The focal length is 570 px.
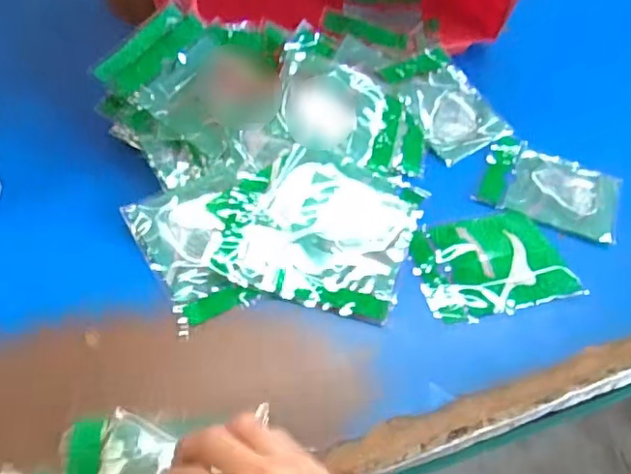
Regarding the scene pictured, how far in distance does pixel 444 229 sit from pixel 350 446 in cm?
22.3

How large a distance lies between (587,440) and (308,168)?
37.98 inches

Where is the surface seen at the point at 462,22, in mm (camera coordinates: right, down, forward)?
(187, -272, 719)

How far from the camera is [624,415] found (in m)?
1.192

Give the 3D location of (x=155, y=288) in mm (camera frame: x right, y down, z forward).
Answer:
(-134, 43, 473)

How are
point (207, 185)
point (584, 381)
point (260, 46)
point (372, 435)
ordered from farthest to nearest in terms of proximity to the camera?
point (260, 46)
point (207, 185)
point (584, 381)
point (372, 435)

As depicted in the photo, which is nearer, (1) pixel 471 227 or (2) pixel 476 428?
(2) pixel 476 428

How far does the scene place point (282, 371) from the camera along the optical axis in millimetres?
431

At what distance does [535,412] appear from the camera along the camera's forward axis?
45.8cm

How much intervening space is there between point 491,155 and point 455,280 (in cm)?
17.4

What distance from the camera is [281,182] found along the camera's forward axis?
525 mm

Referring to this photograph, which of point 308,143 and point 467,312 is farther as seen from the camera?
point 308,143

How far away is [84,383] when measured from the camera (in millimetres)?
414

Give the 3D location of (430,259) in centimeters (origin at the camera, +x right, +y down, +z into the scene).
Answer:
(10.4, 2.1, 51.0)

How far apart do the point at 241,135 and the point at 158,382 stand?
23.9cm

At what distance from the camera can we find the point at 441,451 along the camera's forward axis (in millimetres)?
428

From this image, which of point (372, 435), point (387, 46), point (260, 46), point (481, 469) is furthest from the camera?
point (481, 469)

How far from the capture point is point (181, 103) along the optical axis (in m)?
0.545

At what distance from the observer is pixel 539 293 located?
494 mm

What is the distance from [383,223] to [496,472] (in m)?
0.808

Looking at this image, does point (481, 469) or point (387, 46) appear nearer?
point (387, 46)

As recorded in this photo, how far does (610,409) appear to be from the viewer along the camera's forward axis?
46.83 inches

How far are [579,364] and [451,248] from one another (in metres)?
0.142
